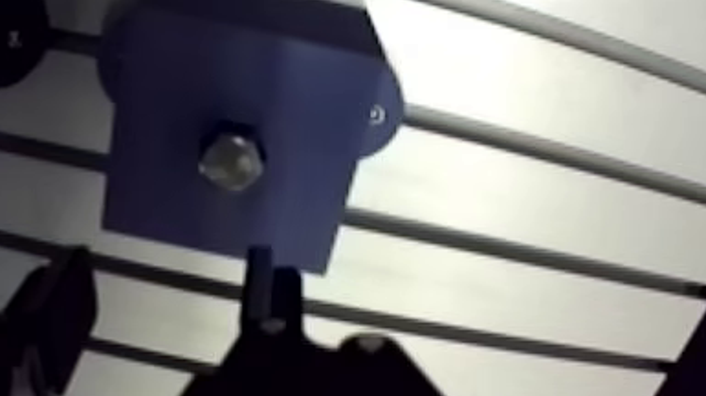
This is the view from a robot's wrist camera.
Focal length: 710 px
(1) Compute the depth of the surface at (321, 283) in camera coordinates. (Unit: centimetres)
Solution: 31.4
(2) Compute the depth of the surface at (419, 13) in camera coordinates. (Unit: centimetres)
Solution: 26.0
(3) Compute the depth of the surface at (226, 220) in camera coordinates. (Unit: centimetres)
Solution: 21.7
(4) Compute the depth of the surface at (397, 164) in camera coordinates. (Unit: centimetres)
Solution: 28.9
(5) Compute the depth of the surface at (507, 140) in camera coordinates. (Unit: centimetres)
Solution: 29.2
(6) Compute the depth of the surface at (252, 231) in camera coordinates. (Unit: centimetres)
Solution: 21.9
